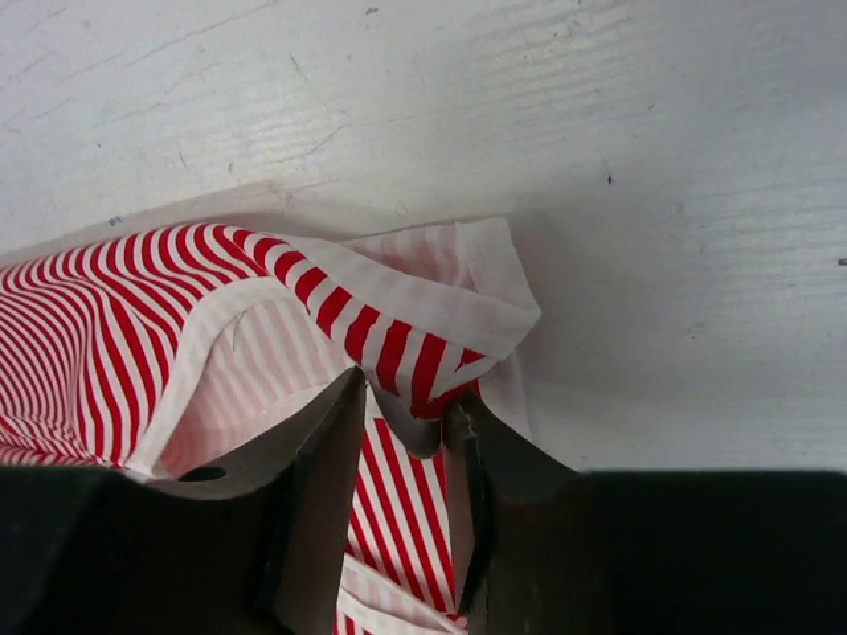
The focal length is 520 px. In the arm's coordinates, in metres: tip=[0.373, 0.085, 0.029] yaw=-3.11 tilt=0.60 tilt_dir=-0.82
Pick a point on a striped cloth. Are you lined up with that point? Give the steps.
Striped cloth: at (156, 347)
Spot straight below the gripper: (401, 383)
Offset right in the picture ~ -0.113 m
Offset up in the picture ~ -0.016 m, after correcting for the viewing angle (in raw pixels, the point is above the landing spot)
Picture right, in the arm's axes = (cos(yaw), sin(yaw)) = (cos(-3.11), sin(-3.11)) = (-1.000, -0.032)
Picture up, in the arm's axes = (-sin(yaw), cos(yaw)) = (0.032, -1.000)
Move = offset right * picture right + offset up * picture up = -0.113 * (-1.000, -0.032) + (-0.016) * (0.032, -1.000) = (0.112, 0.020) m
Goal = tip + move = (0.373, 0.085) + (0.112, 0.020) = (0.485, 0.105) m
Length of the move = sqrt(0.112**2 + 0.020**2) = 0.114 m
Lined up (within 0.02 m)? 0.114 >= 0.02, so no
